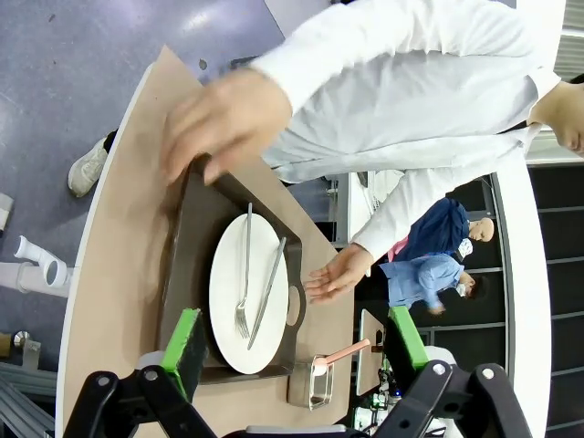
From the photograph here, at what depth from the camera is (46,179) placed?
0.927 meters

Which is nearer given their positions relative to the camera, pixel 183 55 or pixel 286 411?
pixel 286 411

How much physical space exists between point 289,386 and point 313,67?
2.003 feet

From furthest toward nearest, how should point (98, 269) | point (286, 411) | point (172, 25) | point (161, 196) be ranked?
1. point (172, 25)
2. point (286, 411)
3. point (161, 196)
4. point (98, 269)

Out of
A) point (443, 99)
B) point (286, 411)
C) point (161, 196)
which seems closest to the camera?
point (161, 196)

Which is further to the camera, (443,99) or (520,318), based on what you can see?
(520,318)

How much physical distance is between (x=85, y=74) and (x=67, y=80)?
9.5cm

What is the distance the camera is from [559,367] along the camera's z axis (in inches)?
117.61

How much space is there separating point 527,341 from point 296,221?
431.0 cm

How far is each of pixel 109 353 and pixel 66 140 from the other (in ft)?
3.510

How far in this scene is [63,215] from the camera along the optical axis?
988mm

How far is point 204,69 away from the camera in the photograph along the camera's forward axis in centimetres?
187.7

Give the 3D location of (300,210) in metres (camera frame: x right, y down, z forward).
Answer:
(0.023, -0.033, 0.802)

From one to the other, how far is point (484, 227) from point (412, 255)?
606 millimetres

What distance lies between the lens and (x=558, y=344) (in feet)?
10.271

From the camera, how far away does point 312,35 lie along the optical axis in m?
0.353

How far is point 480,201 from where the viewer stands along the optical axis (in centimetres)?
516.7

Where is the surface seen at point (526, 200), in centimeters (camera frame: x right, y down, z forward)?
(363.4, -36.4, 422.3)

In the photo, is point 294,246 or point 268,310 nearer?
point 268,310

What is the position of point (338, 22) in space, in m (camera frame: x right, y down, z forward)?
(0.060, -0.256, 0.365)

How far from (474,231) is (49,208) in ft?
8.435

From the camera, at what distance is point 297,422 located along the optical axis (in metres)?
0.684

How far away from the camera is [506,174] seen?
453.8 cm
